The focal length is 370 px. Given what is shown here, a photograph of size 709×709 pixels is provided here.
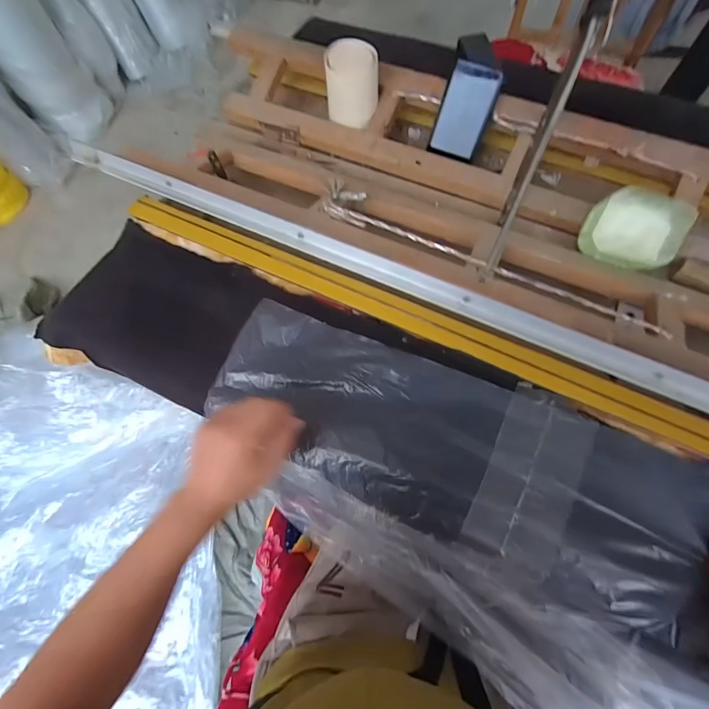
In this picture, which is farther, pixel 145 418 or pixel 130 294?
pixel 145 418

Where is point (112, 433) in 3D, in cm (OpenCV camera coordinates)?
(-75.6, 24.8, 114.8)

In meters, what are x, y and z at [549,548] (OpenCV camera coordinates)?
(0.207, 0.206, 0.390)

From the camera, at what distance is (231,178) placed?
587 millimetres

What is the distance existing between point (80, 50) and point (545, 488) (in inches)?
97.17

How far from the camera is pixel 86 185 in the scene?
1690 millimetres

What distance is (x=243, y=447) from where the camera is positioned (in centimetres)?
35.8

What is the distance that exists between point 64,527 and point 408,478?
1.161 metres

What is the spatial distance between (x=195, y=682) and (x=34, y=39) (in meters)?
2.405

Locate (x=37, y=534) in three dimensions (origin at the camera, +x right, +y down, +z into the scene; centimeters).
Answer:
(-92.8, 52.5, 107.3)

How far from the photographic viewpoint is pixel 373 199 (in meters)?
0.507

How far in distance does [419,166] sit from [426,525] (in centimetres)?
49.1

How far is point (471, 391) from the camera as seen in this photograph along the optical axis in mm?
438

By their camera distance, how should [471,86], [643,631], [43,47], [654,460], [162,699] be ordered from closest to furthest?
1. [643,631]
2. [654,460]
3. [471,86]
4. [162,699]
5. [43,47]

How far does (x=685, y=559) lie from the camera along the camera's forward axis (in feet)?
1.229

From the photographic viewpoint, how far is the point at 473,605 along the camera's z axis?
400mm

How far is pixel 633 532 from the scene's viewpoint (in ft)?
1.260

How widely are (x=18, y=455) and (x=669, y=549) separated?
5.052 feet

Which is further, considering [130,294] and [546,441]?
[130,294]

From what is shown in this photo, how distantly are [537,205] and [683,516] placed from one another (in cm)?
40.9

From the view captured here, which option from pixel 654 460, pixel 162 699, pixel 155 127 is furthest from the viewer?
pixel 155 127

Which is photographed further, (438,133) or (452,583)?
(438,133)

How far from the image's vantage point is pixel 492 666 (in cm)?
39.7
